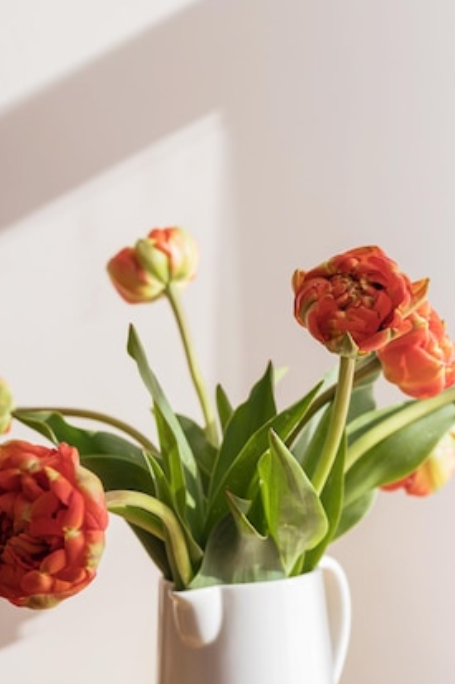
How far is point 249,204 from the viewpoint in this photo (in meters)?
1.19

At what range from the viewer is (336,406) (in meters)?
0.75

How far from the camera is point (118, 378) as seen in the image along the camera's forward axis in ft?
3.86

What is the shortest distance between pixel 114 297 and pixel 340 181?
0.82 feet

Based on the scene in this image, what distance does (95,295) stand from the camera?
117 cm

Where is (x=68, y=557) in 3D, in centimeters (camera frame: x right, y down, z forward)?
(-8, 11, 62)

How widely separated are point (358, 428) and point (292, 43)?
467 millimetres

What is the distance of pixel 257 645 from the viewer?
80cm

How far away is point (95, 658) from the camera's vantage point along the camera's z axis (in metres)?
1.19

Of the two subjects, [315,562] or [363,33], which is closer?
[315,562]

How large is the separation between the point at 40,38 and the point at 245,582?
0.59m

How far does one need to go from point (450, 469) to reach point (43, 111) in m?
0.51

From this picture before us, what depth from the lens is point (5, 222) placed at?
1152mm

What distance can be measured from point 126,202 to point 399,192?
27 cm

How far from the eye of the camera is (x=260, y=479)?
2.61 ft

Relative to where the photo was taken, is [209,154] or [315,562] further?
[209,154]

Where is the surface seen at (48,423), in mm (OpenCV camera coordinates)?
(-123, 56, 836)

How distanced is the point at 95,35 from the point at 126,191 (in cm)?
15

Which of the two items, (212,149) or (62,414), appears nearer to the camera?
(62,414)

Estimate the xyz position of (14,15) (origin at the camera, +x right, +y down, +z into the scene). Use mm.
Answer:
(-198, -303, 1146)

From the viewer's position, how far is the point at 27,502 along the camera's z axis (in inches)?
24.7
